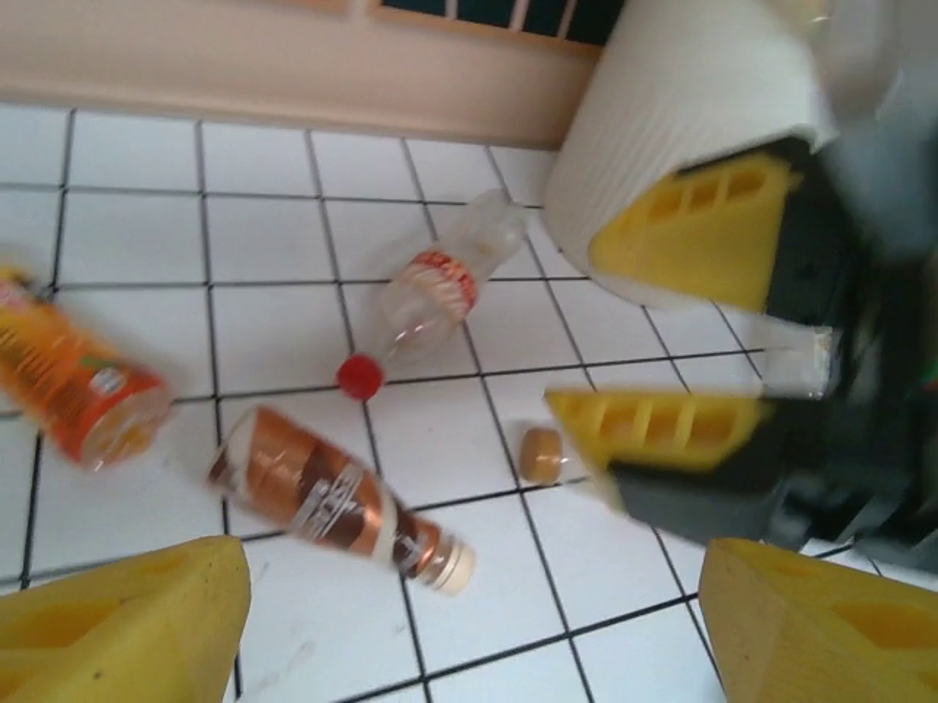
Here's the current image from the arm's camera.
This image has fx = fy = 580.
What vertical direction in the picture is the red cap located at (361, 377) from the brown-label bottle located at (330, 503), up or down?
up

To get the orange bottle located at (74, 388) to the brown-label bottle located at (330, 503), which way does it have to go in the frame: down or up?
down

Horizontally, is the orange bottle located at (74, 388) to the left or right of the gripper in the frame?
left

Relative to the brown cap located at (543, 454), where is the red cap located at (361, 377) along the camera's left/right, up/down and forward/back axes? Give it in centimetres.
left: 12.4 cm, up: 5.4 cm, back: 0.6 cm

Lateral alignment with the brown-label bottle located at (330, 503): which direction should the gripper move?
left

